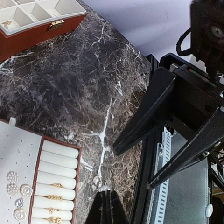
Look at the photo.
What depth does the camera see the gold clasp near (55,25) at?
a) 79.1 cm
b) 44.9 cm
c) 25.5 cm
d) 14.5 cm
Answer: c) 25.5 cm
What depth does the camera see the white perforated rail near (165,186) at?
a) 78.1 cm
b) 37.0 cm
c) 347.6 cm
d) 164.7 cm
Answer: b) 37.0 cm
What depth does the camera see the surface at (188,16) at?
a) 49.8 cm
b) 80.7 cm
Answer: a) 49.8 cm
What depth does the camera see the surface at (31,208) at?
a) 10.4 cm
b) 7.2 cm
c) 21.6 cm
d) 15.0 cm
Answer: d) 15.0 cm
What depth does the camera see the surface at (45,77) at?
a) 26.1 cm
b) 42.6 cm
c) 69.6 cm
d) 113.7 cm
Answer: a) 26.1 cm
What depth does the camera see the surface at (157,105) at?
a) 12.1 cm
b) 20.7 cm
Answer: a) 12.1 cm
